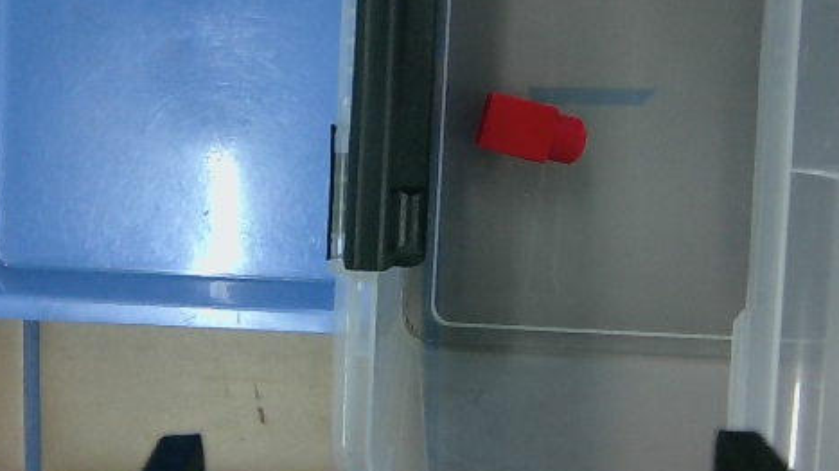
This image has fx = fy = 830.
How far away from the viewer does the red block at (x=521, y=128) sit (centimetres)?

45.1

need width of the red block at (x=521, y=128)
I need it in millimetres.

31

